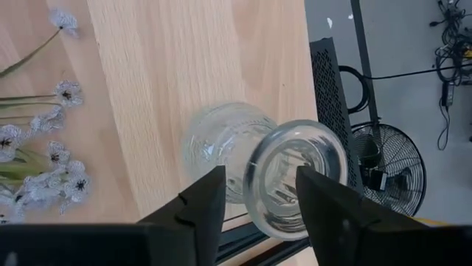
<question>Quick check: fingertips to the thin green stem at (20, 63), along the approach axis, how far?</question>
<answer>7.8 inches</answer>
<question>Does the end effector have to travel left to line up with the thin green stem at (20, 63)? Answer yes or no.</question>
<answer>Yes</answer>
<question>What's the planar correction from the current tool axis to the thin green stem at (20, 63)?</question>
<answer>10.6 inches left, then 1.4 inches up</answer>
